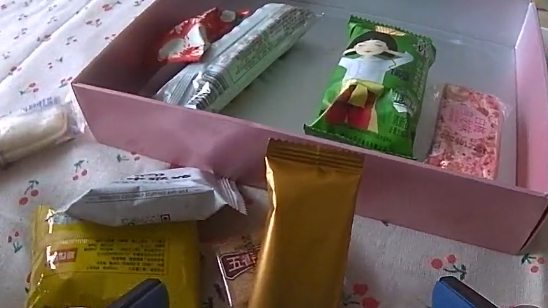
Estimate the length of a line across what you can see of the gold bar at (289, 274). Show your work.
Actual size ≈ 3.4 cm
Edge pixels: (256, 269), (344, 283)
Apparent size = √((344 - 256)² + (283 - 269)²) = 89 px
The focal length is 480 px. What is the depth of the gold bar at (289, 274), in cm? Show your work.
Distance = focal length × actual size / apparent size = 480 × 3.4 / 89 = 18.3 cm
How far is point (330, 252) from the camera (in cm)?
18.0
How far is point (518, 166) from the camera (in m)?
0.246
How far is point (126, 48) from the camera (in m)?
0.270
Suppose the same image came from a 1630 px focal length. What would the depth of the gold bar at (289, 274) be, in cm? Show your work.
Distance = focal length × actual size / apparent size = 1630 × 3.4 / 89 = 62.3 cm
